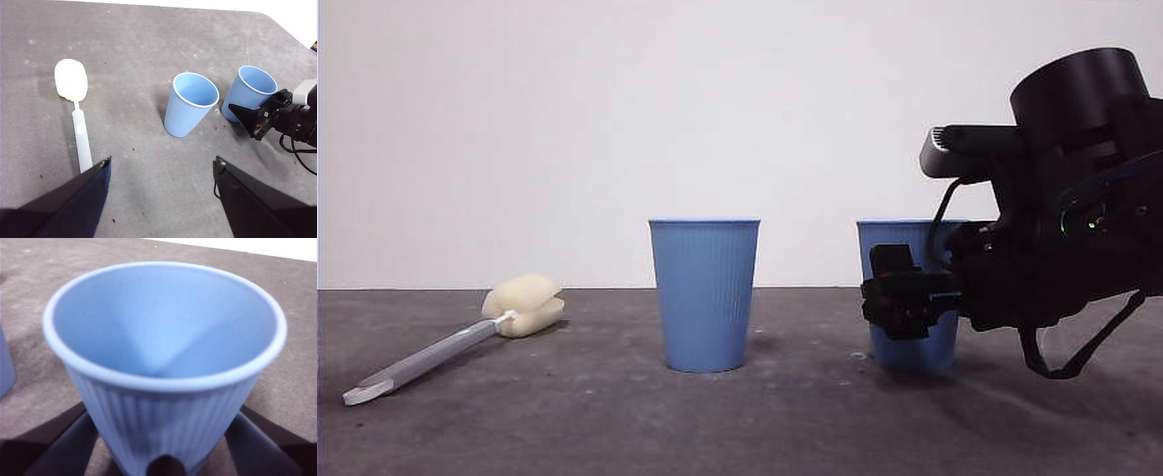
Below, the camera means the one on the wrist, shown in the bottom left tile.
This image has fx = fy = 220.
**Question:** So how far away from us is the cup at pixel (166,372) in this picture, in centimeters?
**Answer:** 13.2 cm

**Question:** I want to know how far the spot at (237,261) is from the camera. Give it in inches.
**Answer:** 17.0 in

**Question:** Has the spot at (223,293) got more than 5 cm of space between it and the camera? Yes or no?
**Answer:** Yes

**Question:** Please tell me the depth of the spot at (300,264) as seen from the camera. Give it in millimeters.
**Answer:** 429 mm

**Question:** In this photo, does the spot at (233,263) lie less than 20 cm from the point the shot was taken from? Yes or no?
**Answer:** No

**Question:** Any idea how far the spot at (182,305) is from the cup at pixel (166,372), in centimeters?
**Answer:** 4.1 cm

